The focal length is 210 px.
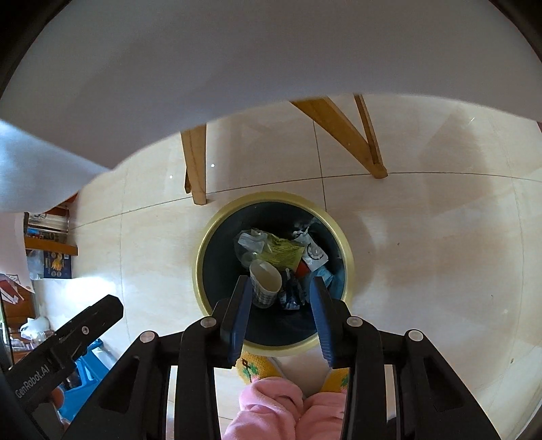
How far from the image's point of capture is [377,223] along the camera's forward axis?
1.596 feet

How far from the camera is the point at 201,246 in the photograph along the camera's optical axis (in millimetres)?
307

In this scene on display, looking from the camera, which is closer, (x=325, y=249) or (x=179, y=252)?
(x=325, y=249)

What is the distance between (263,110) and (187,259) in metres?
0.530

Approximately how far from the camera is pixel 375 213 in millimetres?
489

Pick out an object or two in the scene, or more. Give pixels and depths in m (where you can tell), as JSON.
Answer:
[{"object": "white tabletop", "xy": [237, 68]}, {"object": "checked paper cup", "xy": [266, 281], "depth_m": 0.374}, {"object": "yellow-green wrapper", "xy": [284, 252], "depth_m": 0.379}, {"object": "white packet", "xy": [313, 253], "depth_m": 0.374}]

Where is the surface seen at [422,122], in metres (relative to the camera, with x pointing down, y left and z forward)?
(-0.348, -0.447, 0.472)

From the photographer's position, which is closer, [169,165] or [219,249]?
[219,249]

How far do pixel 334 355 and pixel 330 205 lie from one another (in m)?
0.476

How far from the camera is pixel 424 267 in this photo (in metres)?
0.446

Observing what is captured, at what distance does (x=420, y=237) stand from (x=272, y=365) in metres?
0.520

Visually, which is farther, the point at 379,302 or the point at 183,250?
the point at 183,250

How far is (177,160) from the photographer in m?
0.642

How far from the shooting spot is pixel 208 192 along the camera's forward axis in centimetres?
59.5

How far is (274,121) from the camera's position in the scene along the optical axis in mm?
575

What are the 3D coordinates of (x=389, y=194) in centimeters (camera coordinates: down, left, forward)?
(-10.1, -28.6, 48.4)

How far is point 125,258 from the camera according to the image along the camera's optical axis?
25.97 inches

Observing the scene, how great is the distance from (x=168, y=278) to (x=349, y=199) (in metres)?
0.597
